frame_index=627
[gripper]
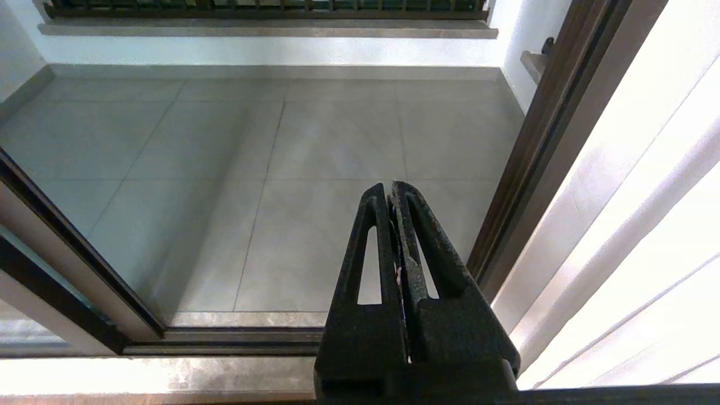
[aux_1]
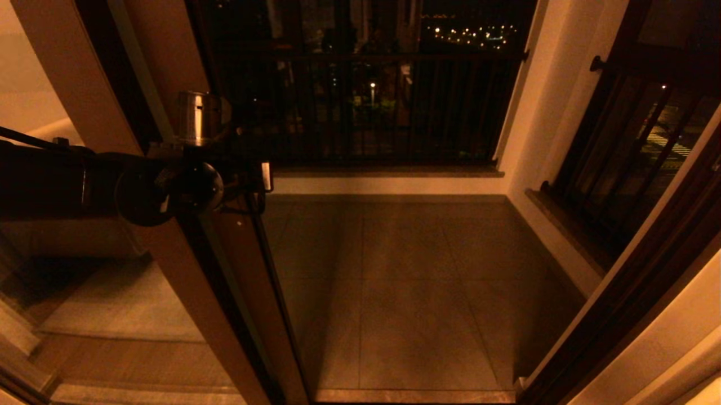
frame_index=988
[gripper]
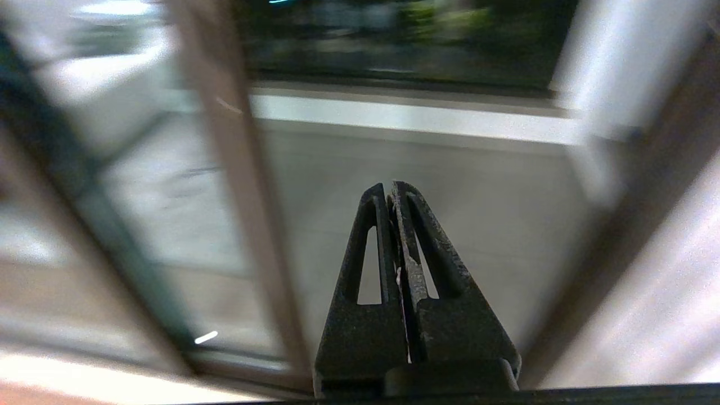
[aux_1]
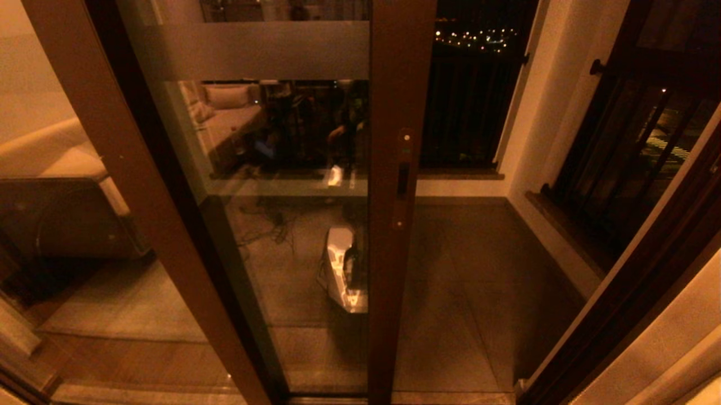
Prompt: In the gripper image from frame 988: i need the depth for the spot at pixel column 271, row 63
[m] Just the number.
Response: 2.02

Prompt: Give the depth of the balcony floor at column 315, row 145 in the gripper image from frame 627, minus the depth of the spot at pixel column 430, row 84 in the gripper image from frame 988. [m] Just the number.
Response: -0.42

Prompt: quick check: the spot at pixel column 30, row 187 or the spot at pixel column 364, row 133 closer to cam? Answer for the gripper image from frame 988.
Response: spot at pixel column 30, row 187

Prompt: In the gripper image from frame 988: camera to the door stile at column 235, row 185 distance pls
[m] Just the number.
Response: 0.56

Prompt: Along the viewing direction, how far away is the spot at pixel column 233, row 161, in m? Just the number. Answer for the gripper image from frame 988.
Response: 0.53

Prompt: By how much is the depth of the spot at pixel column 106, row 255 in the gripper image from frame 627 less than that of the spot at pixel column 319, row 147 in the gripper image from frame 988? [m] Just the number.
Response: 0.86

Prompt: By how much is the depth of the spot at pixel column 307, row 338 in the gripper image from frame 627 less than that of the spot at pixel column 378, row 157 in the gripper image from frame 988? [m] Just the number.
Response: 1.06

